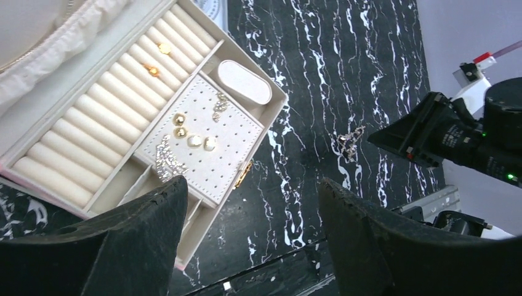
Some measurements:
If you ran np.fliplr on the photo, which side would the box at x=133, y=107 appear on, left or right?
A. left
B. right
B
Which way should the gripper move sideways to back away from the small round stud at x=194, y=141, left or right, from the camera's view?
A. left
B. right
B
